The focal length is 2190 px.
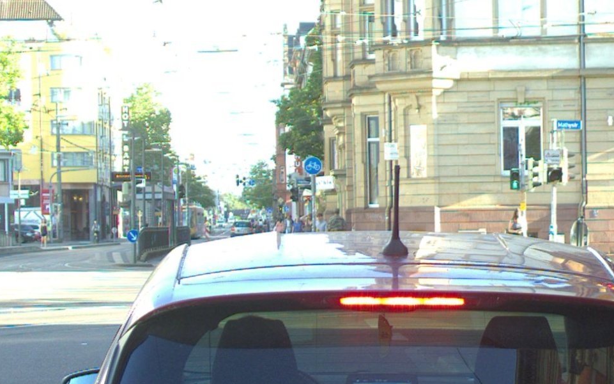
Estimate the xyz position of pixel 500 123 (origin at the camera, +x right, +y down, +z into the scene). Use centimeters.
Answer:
(555, -194, 6270)

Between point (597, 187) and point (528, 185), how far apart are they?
76.5 inches

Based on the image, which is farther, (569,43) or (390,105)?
(390,105)

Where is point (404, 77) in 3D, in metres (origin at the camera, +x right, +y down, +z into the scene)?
(2.83, -3.27, 63.31)

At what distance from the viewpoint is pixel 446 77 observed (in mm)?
62153

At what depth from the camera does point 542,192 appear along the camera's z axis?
199 feet

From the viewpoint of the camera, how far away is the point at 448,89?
2459 inches

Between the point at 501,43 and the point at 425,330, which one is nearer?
the point at 425,330

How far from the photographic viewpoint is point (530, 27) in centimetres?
6310

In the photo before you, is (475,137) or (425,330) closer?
(425,330)

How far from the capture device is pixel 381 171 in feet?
229

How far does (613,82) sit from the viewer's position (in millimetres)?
62174

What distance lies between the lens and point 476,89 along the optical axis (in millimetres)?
62743

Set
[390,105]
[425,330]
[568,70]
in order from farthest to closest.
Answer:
[390,105], [568,70], [425,330]

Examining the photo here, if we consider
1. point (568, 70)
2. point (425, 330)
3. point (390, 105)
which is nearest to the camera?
point (425, 330)

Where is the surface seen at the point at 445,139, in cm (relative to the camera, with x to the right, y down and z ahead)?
(397, -151, 6306)

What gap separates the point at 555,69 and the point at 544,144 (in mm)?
2173

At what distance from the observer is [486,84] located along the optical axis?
6268 cm

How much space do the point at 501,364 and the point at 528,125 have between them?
2319 inches

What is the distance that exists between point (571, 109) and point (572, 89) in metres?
0.56

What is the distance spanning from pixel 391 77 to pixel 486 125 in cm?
318

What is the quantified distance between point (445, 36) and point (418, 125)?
9.50 ft

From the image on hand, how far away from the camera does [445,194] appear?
62930 mm
